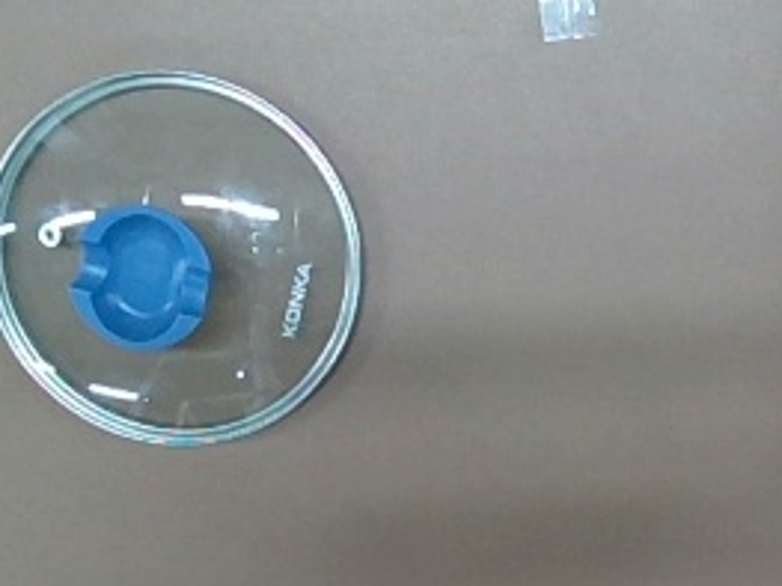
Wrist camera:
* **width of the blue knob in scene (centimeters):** 5.2
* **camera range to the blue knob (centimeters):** 49.1
